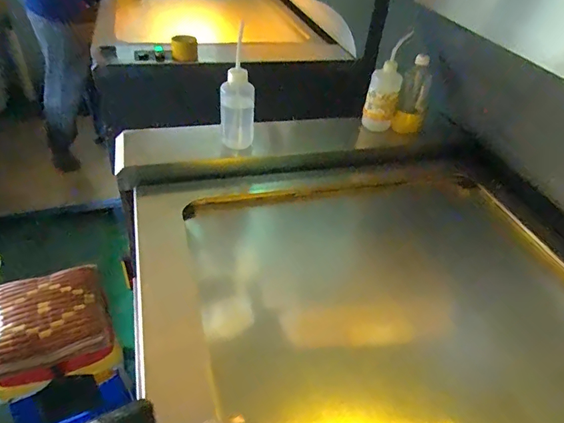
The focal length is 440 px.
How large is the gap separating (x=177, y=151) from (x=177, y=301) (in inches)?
14.60

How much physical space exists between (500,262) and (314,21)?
149.0 cm

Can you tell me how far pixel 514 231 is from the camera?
1.020m

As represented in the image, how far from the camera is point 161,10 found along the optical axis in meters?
2.394

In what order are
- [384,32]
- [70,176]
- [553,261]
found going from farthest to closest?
1. [70,176]
2. [384,32]
3. [553,261]

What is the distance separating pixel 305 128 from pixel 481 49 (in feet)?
2.518

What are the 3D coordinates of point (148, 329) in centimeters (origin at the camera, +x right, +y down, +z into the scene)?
(-30.0, 26.5, 99.0)

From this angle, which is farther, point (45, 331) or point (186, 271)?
point (45, 331)

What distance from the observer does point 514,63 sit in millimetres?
1021

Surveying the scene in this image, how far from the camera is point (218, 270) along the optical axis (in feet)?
3.468

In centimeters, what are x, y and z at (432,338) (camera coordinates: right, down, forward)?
(35.3, 29.9, 104.6)

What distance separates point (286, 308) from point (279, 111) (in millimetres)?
779

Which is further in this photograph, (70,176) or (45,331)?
(70,176)

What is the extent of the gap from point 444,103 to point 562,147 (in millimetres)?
285

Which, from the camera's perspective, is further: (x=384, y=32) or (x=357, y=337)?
(x=384, y=32)

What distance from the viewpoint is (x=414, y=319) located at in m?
1.069

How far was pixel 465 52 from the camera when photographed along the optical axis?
1.076 m

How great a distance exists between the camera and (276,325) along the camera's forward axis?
0.999 meters

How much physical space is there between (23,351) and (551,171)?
54.67 inches

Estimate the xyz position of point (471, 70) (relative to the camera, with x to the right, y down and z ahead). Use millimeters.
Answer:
(457, -341, 1082)

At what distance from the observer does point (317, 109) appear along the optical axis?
5.460ft

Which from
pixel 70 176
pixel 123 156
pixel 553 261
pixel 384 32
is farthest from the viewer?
pixel 70 176

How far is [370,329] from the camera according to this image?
1032 millimetres
